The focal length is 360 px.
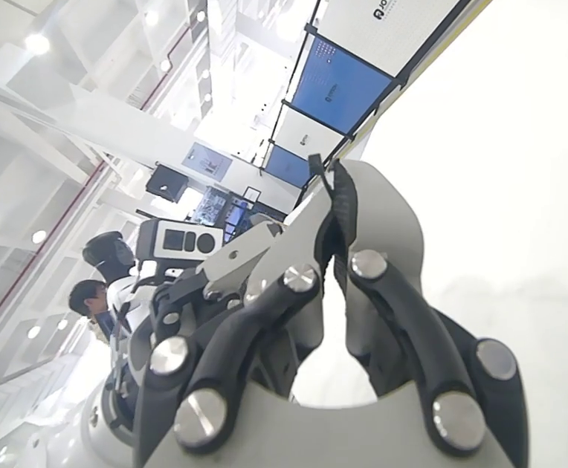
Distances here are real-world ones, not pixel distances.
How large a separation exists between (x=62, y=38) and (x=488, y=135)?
578.4 centimetres

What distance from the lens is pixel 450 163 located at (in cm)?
33.1

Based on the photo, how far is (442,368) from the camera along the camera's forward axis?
6.4 centimetres

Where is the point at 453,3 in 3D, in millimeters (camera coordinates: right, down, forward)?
(1263, -1706, 2086)

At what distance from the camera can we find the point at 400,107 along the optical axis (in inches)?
23.75

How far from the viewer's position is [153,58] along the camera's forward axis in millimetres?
5425

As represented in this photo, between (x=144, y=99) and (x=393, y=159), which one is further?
(x=144, y=99)

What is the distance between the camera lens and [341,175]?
0.364ft

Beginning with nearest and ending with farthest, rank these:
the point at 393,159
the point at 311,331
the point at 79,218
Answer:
the point at 311,331 → the point at 393,159 → the point at 79,218

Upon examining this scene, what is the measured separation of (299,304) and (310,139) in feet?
14.796

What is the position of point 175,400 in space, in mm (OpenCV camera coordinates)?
(-20, 32, 75)

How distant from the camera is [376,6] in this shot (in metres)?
2.361

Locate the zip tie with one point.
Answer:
[314, 166]

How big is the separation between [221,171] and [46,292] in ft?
11.231

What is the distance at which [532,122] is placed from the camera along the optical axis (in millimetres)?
226

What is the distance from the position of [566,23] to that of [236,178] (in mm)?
4944

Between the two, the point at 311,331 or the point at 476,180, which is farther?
the point at 476,180

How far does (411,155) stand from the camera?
0.447m
